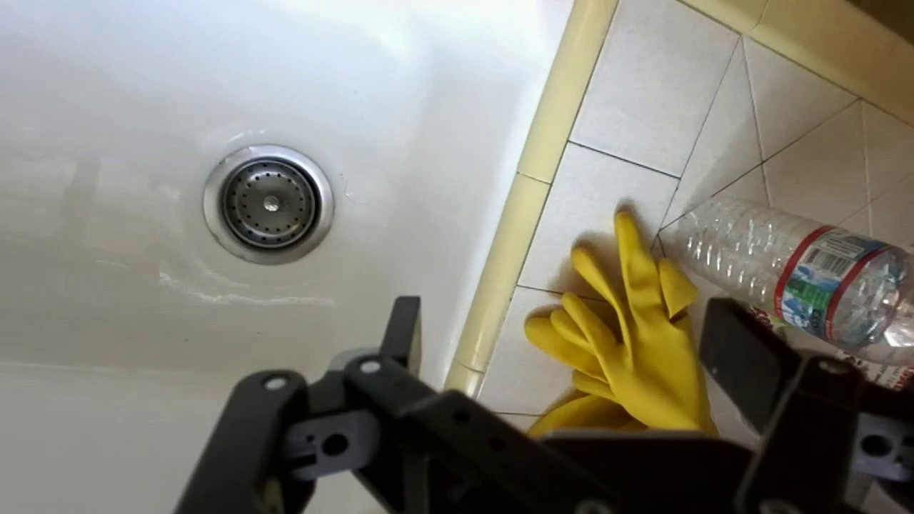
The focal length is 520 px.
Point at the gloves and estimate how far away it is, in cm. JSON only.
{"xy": [653, 358], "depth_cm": 38.2}
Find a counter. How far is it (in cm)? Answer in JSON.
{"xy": [635, 78], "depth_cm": 36.1}
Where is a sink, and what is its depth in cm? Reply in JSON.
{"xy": [400, 171], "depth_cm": 49.2}
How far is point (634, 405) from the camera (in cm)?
37.4
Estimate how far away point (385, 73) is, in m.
0.46
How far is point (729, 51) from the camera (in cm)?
38.0
